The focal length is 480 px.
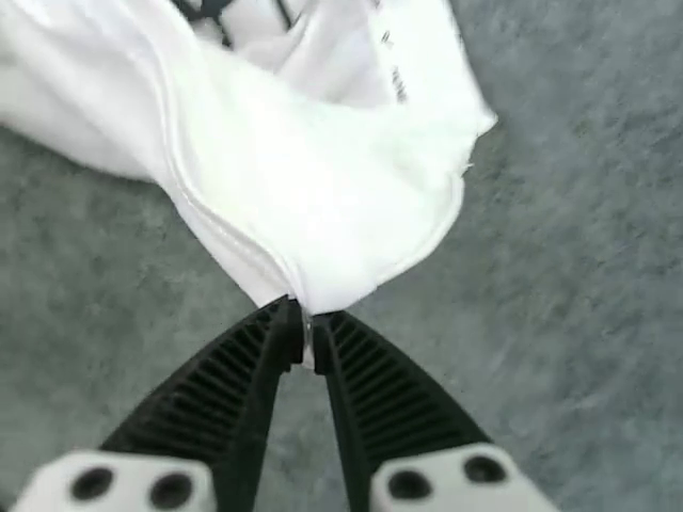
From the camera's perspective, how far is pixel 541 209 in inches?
7.53

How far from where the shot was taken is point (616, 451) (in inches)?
9.54

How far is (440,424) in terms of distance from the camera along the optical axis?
0.090 metres

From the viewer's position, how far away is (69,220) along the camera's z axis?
192 mm

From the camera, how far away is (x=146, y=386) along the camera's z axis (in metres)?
0.226

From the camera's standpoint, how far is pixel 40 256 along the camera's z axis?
199 mm

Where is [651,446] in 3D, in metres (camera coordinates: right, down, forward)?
(0.157, 0.098, 0.242)

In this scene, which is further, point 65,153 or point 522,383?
point 522,383

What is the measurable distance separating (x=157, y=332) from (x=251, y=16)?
0.134 meters

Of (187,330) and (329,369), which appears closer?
(329,369)

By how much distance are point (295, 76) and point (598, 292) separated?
0.500 feet

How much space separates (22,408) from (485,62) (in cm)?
25.3

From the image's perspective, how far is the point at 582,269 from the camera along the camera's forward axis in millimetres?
202

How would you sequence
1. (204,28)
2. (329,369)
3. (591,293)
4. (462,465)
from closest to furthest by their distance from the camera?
1. (462,465)
2. (329,369)
3. (204,28)
4. (591,293)

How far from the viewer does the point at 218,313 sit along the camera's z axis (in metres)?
0.209

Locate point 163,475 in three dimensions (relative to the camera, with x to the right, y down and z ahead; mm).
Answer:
(-26, 34, 73)

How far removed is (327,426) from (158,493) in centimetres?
17.0

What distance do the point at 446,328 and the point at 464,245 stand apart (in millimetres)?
39

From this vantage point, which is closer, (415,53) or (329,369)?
(329,369)

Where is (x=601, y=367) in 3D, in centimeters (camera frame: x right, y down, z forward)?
(12.0, 5.3, 22.1)

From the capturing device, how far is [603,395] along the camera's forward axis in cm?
22.7

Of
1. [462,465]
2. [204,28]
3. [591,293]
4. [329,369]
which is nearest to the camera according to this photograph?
[462,465]
